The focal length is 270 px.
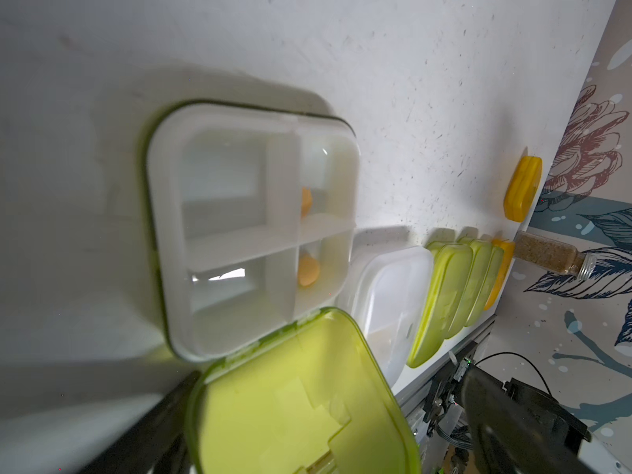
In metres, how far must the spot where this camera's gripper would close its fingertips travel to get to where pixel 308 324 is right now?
0.02

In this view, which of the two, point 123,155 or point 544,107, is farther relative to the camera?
point 544,107

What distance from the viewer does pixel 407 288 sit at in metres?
0.15

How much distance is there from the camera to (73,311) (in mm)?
68

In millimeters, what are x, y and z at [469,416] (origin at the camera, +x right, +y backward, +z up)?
(53, -90, -58)

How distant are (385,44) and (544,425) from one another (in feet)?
1.49

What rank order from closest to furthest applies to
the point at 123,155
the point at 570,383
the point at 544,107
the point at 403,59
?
the point at 123,155
the point at 403,59
the point at 544,107
the point at 570,383

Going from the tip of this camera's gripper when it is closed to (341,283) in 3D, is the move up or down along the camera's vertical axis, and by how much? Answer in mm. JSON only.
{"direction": "up", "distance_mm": 30}

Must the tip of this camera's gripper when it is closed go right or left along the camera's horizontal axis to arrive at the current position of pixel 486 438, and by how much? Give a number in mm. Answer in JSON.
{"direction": "right", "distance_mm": 47}

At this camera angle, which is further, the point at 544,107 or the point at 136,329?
the point at 544,107

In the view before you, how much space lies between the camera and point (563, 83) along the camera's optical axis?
0.37 metres

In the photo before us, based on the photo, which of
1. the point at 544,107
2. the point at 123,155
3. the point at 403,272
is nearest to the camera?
the point at 123,155

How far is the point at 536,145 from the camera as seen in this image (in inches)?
14.74

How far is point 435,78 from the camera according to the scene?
5.50 inches

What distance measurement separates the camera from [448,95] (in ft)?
0.51

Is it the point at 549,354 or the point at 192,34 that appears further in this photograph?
the point at 549,354

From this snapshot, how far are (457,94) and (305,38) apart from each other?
12.4cm

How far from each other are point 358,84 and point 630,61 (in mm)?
784

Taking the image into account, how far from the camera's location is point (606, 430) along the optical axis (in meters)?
0.49

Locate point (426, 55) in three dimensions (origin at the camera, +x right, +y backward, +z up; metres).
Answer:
(0.055, -0.127, 0.085)

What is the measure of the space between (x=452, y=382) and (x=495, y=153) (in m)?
0.33

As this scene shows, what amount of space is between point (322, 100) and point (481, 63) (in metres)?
0.15

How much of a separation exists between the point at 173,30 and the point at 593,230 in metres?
0.76

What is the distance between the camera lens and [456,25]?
0.14 m

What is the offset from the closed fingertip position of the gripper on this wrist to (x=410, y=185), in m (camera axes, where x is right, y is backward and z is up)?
(0.051, -0.061, 0.078)

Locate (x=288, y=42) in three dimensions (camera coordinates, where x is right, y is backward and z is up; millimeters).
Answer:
(-8, -80, 55)

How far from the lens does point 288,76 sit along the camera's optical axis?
0.08 meters
